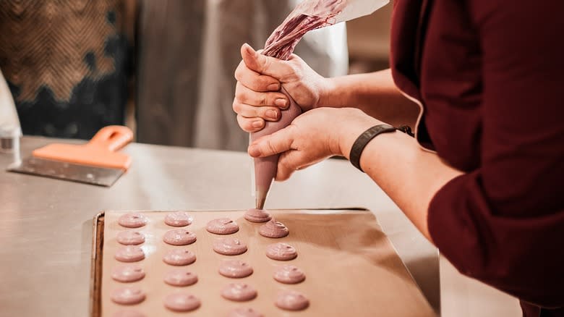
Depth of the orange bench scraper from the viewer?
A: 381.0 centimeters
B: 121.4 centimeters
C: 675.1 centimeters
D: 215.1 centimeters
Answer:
B
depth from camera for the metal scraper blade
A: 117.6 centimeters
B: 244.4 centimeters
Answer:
A
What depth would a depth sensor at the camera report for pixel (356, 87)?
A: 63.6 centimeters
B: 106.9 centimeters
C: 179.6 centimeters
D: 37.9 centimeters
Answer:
B
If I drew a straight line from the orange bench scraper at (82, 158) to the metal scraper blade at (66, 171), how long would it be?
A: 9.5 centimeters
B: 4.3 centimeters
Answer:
B
